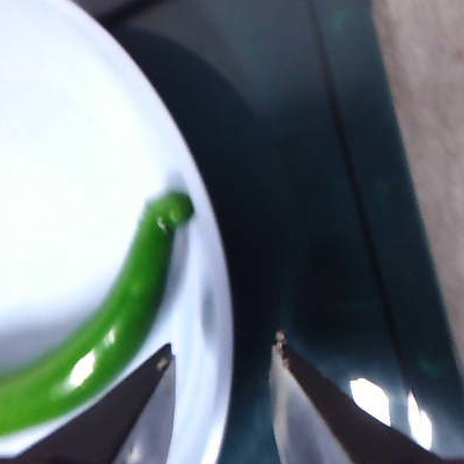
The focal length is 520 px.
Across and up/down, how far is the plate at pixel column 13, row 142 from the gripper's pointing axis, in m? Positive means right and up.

(-0.071, 0.044)

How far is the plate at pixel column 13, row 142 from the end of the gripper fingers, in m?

0.111

